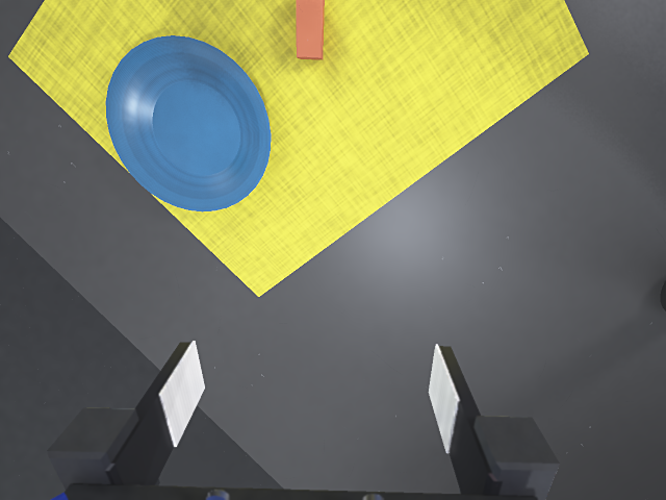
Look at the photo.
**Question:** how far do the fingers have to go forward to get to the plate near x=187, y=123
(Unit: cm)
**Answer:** Approximately 24.4 centimetres.

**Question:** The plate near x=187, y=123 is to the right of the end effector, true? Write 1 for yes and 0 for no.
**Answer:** 0

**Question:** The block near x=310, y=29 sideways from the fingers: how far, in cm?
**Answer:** Left 1.8 centimetres.

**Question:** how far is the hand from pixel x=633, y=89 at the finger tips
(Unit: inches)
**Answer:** Approximately 14.6 inches.

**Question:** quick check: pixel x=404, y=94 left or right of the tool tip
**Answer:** Right.

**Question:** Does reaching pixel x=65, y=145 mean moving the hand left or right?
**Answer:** Left.

